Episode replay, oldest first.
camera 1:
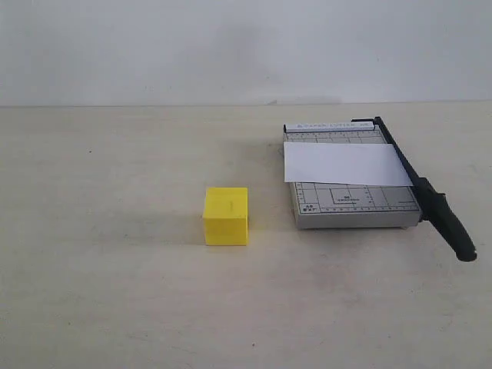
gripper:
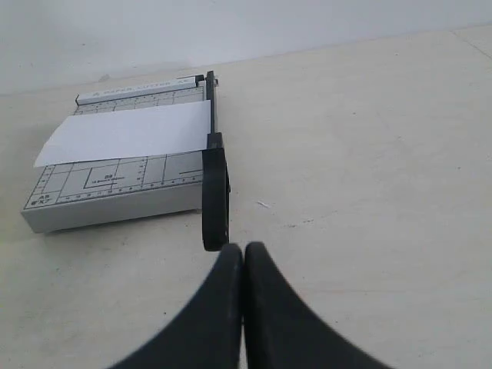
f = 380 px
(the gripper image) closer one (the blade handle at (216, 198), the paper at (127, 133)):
The blade handle.
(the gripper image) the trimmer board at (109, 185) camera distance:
0.37 m.
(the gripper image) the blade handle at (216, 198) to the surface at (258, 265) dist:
0.19 m.
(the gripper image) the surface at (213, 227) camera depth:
0.27 m.
